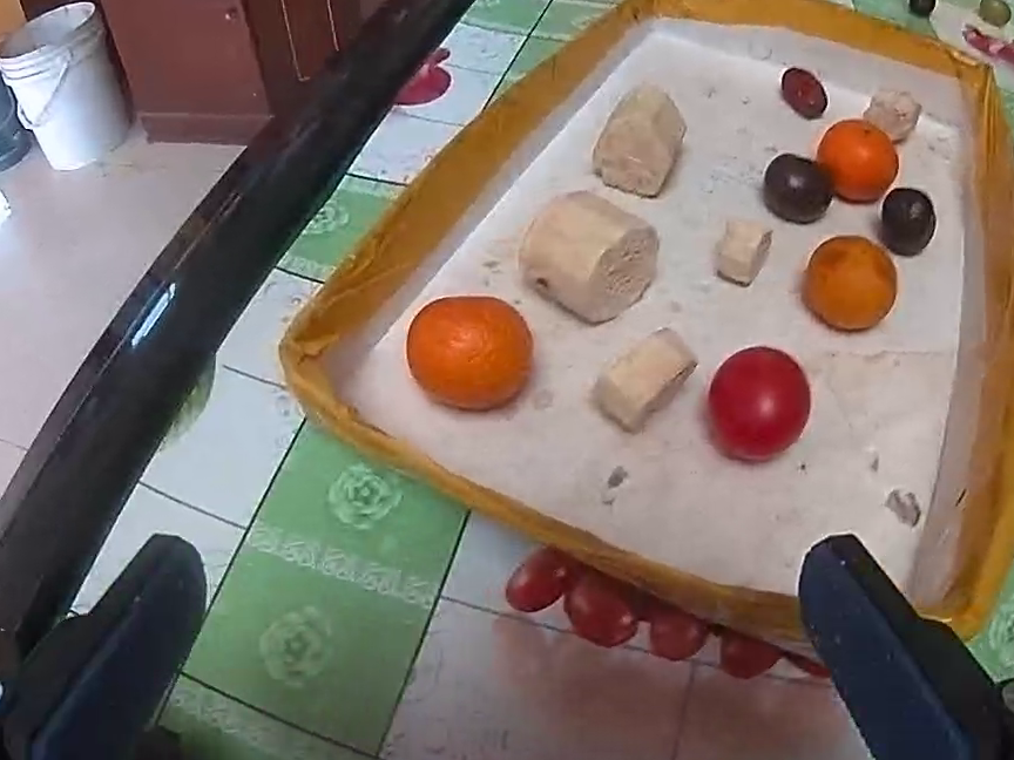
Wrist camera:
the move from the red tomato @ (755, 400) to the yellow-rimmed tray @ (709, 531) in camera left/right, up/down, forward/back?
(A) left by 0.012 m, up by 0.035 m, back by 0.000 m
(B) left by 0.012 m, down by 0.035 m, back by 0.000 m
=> (B) left by 0.012 m, down by 0.035 m, back by 0.000 m
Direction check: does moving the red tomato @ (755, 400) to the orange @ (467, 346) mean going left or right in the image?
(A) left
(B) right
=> (A) left
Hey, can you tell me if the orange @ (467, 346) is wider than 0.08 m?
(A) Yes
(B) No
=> (B) No
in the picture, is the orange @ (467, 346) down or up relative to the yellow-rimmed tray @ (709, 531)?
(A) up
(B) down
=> (A) up
